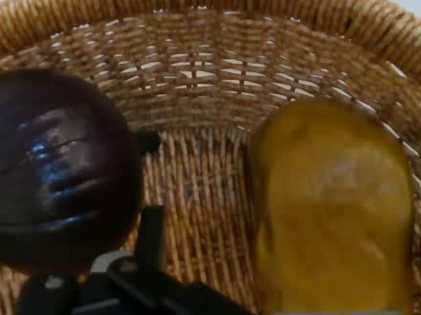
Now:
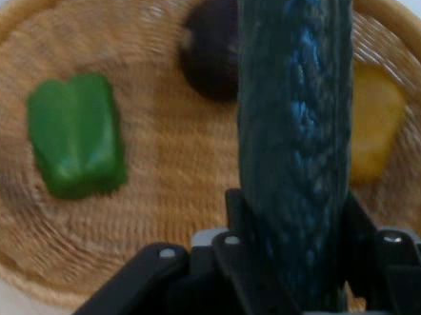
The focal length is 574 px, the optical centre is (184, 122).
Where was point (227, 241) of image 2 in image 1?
on the gripper
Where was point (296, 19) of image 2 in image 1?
out of view
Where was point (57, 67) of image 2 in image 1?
out of view
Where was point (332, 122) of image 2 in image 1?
moved
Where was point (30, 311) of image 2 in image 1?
out of view
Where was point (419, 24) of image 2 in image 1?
[373, 2]
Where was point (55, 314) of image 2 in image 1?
out of view
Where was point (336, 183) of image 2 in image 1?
moved
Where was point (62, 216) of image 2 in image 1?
out of view
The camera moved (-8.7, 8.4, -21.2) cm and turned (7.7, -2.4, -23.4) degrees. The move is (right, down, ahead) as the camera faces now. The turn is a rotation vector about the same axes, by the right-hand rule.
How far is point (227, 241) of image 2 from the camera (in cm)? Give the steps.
Match in image 1: it moves with the camera, so can't triangulate
Depth: about 13.3 cm
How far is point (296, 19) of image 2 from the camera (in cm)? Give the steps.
Match in image 1: out of view, so can't triangulate
Depth: about 15.1 cm
